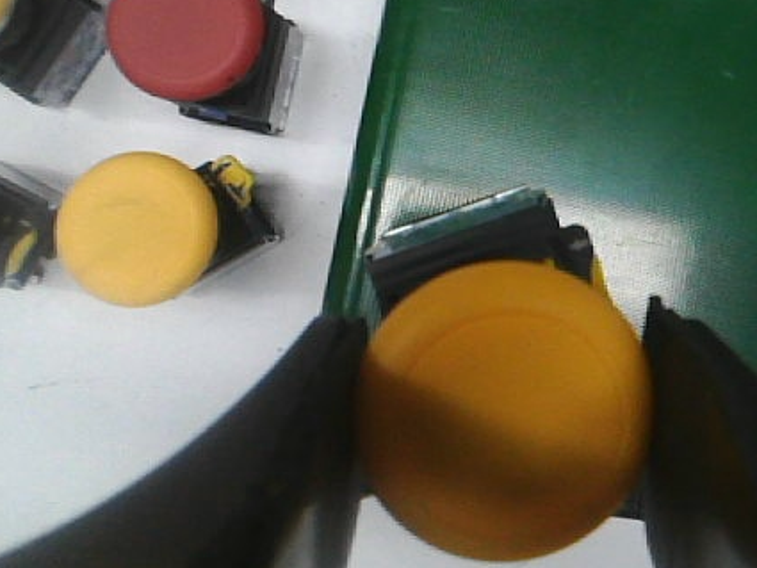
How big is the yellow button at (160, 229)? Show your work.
True size ≈ 3.8 cm
Opposite edges: (57, 229), (216, 229)
Size in pixels = 216 - 57 = 159 px
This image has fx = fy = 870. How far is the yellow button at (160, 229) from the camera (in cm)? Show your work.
Depth = focal length × true size / size in pixels = 870 × 3.8 / 159 = 20.8 cm
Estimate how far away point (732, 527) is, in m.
0.088
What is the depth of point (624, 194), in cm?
22.7
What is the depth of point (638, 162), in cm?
22.8
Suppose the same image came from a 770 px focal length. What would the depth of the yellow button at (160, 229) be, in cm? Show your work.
Depth = focal length × true size / size in pixels = 770 × 3.8 / 159 = 18.4 cm
